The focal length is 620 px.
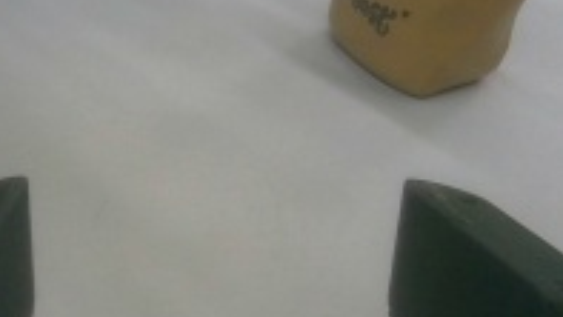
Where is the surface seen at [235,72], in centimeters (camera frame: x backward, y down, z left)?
(-30.2, -4.1, 2.3)

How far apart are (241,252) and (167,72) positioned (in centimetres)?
11.2

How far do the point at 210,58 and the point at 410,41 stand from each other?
9.2 cm

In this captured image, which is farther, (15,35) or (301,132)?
(15,35)

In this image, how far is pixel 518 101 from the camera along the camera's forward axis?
32.1 centimetres

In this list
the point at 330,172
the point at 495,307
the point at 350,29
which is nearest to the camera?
the point at 495,307

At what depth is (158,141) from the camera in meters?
0.26

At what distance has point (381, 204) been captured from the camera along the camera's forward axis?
25.0cm

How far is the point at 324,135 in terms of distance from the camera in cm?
27.7

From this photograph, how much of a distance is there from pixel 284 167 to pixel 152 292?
0.08 m

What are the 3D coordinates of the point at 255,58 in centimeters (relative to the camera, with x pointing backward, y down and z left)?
(-31.5, -5.0, 1.4)

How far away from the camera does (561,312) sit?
0.07 meters

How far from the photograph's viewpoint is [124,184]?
9.19 inches

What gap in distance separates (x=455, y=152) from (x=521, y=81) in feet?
0.25

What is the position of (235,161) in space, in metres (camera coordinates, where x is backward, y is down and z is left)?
(-0.255, 0.001, 0.019)

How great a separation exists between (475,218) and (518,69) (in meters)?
0.27

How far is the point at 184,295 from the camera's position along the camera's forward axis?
0.20m

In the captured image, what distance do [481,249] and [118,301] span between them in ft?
0.45

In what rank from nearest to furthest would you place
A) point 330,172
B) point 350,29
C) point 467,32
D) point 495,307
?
point 495,307 → point 330,172 → point 467,32 → point 350,29

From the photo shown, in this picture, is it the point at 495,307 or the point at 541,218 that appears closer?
the point at 495,307

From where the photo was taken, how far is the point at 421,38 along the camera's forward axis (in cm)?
28.9

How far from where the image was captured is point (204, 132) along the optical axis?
265 millimetres

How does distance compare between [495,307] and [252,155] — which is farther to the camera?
[252,155]
